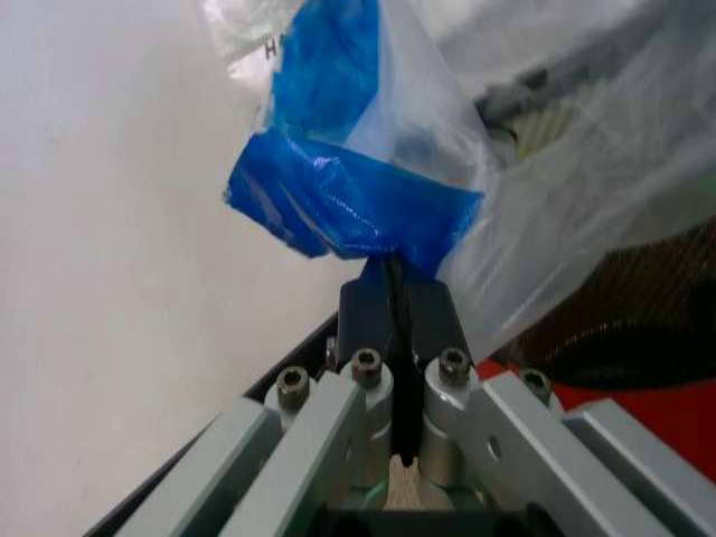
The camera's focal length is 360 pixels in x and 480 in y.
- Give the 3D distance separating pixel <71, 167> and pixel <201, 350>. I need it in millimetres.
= 234
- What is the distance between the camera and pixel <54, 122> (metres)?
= 0.413
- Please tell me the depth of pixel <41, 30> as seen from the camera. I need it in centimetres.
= 39.2
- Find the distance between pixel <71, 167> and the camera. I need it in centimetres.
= 42.7
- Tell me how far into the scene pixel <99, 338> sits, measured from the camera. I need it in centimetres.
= 47.8
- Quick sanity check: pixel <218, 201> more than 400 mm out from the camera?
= yes
